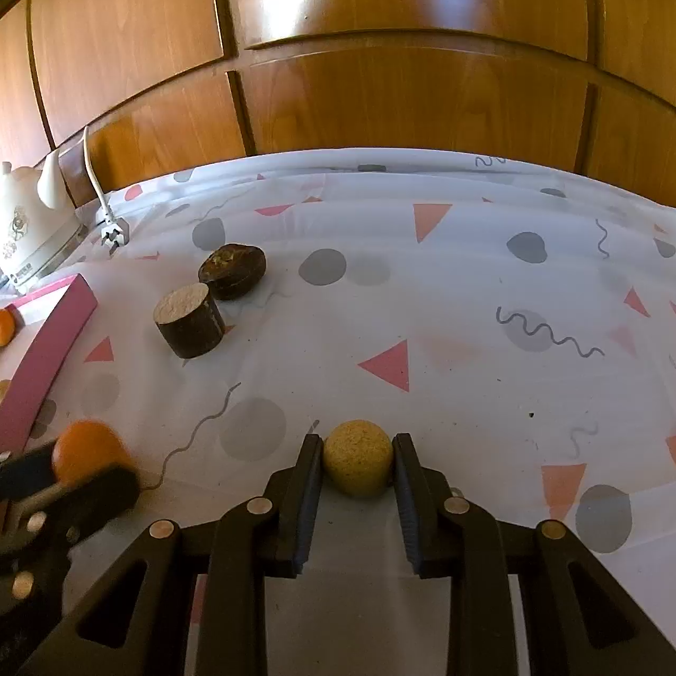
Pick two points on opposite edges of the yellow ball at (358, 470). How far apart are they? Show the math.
Physical span ≈ 2.8 cm
Opposite edges: (358, 419), (358, 498)
Apparent span = 498 − 419 = 79 px
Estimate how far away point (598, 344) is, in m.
0.146
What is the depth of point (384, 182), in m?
0.270
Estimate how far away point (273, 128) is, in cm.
29.6
